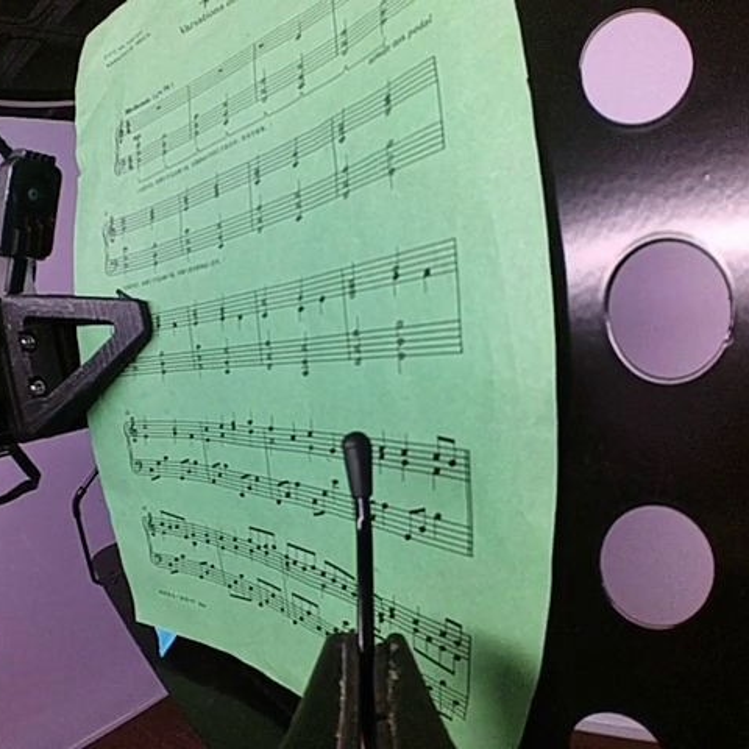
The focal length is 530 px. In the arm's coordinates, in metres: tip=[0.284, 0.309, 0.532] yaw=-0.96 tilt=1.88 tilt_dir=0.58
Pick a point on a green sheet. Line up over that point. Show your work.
Green sheet: pixel (305, 234)
Where the gripper would land: (367, 654)
Offset right in the image ≈ -0.005 m
Offset up in the image ≈ 0.057 m
Image right, in the arm's axes = (cos(yaw), sin(yaw)) = (cos(-0.96), sin(-0.96)) = (0.574, -0.819)
Image up, in the arm's axes = (-sin(yaw), cos(yaw)) = (0.819, 0.574)
Move = offset right * image right + offset up * image up = -0.005 * (0.574, -0.819) + 0.057 * (0.819, 0.574) = (0.044, 0.037) m
Goal = tip + move = (0.284, 0.309) + (0.044, 0.037) = (0.328, 0.346) m
Distance to move = sqrt(0.044^2 + 0.037^2) = 0.057 m
Lined up already (within 0.02 m)? 0.057 >= 0.02, so no
